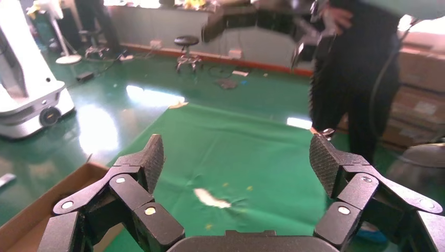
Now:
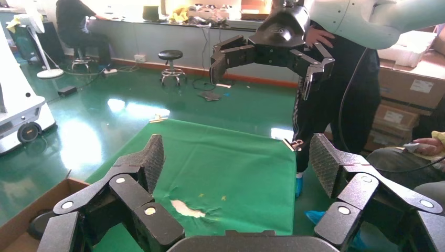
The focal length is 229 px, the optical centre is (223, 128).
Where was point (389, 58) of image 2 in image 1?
[426, 42]
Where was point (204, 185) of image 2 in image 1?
[228, 174]
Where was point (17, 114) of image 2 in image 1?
[38, 98]
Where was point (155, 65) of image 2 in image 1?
[170, 52]
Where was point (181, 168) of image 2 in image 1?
[203, 155]
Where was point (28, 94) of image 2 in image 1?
[48, 79]
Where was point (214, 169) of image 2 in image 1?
[238, 158]
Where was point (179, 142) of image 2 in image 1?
[201, 128]
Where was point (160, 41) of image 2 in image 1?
[176, 27]
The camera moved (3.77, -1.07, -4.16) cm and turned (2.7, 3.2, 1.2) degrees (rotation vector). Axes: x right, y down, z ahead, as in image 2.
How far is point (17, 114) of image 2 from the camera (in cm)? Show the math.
Same point in image 1: (38, 98)
Lens distortion: small
Corrected for the turn = (38, 98) rotated by (-2.7, -3.2, -1.2) degrees = (16, 112)
Shift in y = 112 - 114 = -2 px, too small to triangulate
Depth by eye ≈ 162.0 cm
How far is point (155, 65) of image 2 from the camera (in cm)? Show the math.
Same point in image 1: (170, 52)
Lens distortion: small
Corrected for the turn = (170, 52) rotated by (-2.7, -3.2, -1.2) degrees = (156, 64)
Shift in x = 156 - 155 = 1 px, too small to triangulate
Depth by eye ≈ 350.0 cm
